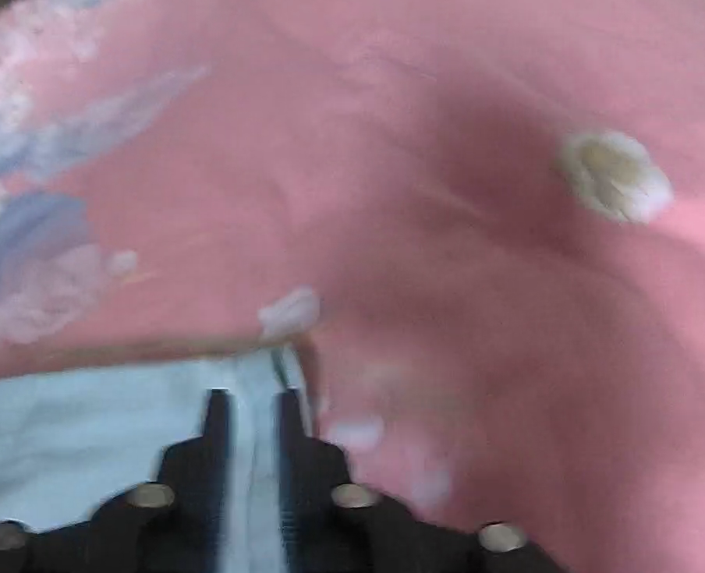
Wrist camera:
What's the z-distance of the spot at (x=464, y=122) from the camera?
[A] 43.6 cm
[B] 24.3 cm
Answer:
B
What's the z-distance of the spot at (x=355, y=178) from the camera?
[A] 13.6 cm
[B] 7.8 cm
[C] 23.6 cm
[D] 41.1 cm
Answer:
C
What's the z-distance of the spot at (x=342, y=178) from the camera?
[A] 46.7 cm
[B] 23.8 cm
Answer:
B
